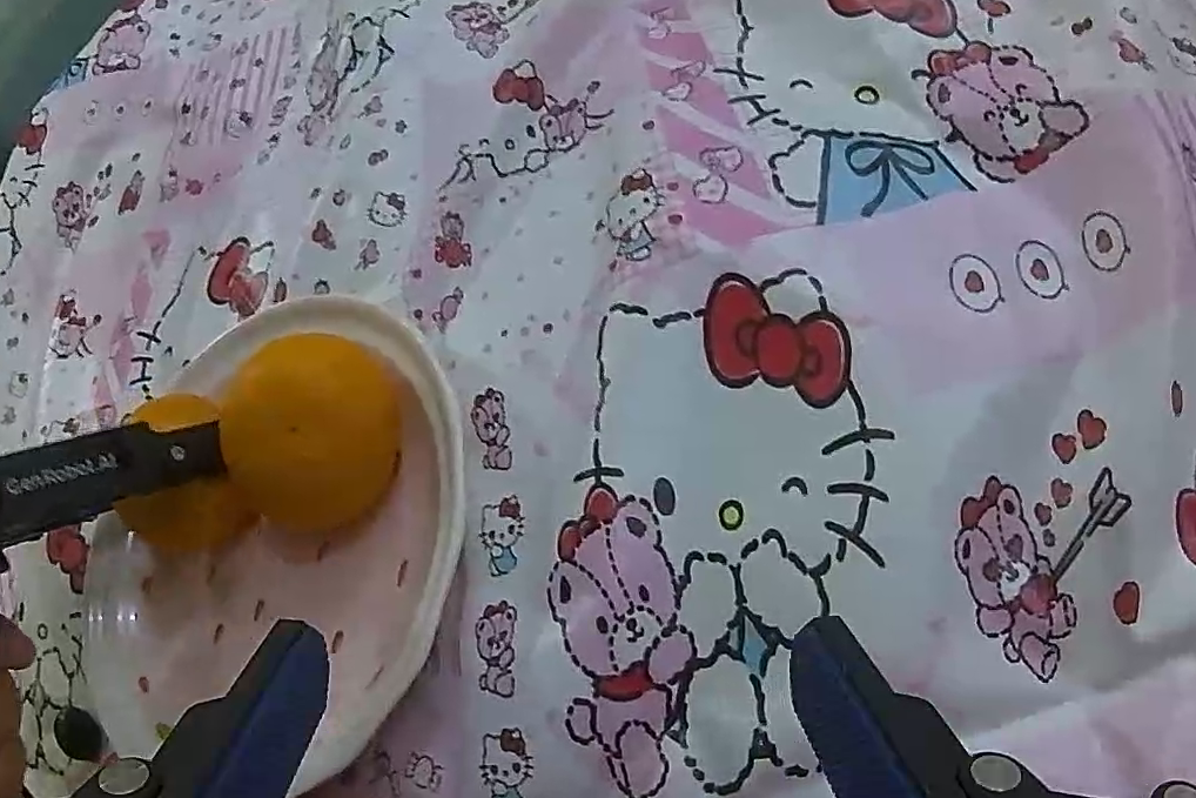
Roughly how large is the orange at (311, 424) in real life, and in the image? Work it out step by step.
Physical span ≈ 6.6 cm
Edges: (311, 333), (311, 532)
Apparent span = 532 - 333 = 199 px
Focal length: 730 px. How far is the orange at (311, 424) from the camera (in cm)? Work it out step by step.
Depth = focal length × physical span / apparent span = 730 × 6.6 / 199 = 24.2 cm
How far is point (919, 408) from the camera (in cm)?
16.5
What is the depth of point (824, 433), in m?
0.175
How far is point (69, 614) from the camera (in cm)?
27.7
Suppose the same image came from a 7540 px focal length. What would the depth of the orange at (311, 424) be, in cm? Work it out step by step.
Depth = focal length × physical span / apparent span = 7540 × 6.6 / 199 = 250.1 cm
